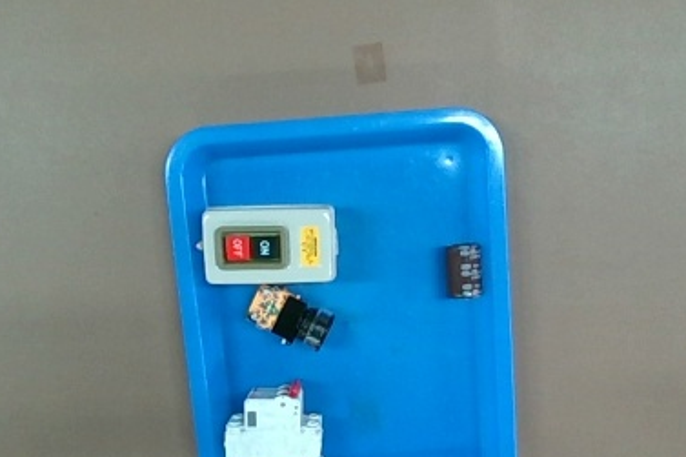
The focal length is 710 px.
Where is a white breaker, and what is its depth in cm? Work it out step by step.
Pixel: (272, 436)
Edge pixels: (226, 430), (322, 430)
Apparent size = 322 - 226 = 96 px
True size: about 7.8 cm
Distance from the camera = focal length * true size / apparent size = 710 * 7.8 / 96 = 57.7 cm
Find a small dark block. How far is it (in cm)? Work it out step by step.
Pixel: (466, 272)
Edge pixels: (464, 244), (464, 297)
Apparent size = 297 - 244 = 53 px
True size: about 4.2 cm
Distance from the camera = focal length * true size / apparent size = 710 * 4.2 / 53 = 56.3 cm
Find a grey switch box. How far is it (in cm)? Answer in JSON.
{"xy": [270, 246], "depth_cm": 52.4}
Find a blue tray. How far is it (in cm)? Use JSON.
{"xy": [495, 326], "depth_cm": 56.8}
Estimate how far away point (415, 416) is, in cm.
60.6
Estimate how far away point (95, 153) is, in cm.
56.5
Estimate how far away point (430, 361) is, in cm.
59.7
